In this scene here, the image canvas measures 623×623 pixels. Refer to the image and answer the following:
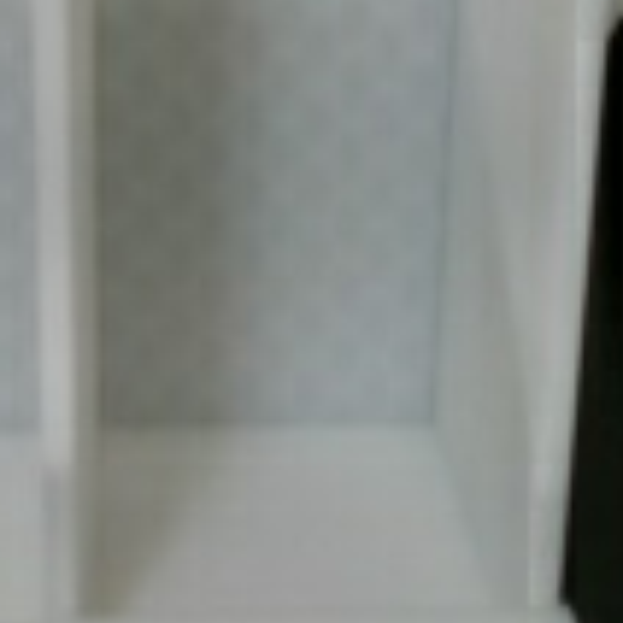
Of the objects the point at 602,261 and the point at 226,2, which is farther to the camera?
the point at 602,261

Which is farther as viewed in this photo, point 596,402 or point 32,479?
point 596,402

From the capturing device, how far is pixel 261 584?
0.14 meters

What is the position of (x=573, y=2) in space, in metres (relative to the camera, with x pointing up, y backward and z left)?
(0.021, -0.111, -0.031)

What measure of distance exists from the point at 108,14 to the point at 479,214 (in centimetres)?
6.0

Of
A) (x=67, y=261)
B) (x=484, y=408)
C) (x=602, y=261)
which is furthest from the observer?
(x=602, y=261)

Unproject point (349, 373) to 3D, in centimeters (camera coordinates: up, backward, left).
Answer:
(-0.6, -16.2, -0.7)

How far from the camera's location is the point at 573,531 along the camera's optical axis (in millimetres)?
176

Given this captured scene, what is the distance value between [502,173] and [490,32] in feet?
0.04

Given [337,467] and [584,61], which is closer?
[584,61]

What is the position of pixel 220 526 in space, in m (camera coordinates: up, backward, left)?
(-0.019, -0.145, 0.014)

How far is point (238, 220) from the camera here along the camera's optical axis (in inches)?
6.00

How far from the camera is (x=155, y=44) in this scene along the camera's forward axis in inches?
5.66

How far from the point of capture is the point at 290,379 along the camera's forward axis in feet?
0.53

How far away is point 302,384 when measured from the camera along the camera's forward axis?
16.1cm

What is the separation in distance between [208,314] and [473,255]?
44 millimetres

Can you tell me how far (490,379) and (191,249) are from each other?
4.9 centimetres

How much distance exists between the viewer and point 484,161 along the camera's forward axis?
0.460 feet

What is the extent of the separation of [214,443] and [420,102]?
0.155 feet

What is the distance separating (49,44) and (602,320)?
0.10m

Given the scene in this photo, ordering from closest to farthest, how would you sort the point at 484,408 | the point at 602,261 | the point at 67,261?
the point at 67,261
the point at 484,408
the point at 602,261

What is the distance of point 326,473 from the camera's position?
0.15 meters

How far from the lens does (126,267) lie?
0.496 feet
